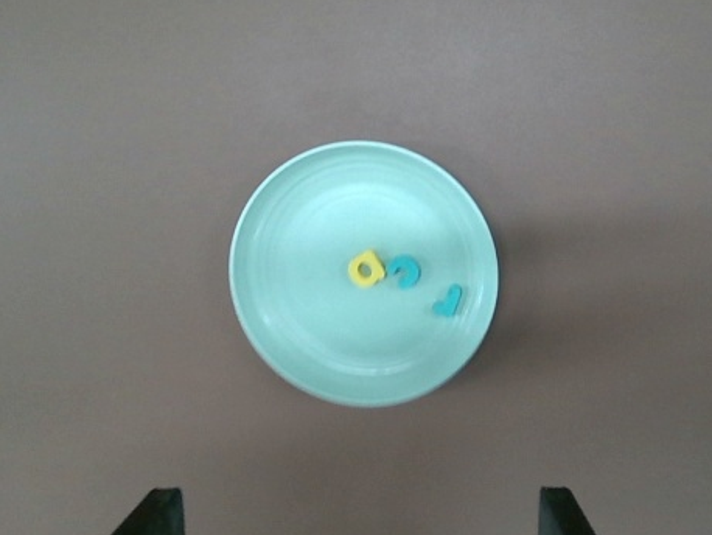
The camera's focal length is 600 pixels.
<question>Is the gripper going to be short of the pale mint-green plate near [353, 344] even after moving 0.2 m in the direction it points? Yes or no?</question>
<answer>yes</answer>
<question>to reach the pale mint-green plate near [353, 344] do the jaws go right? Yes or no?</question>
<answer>no</answer>
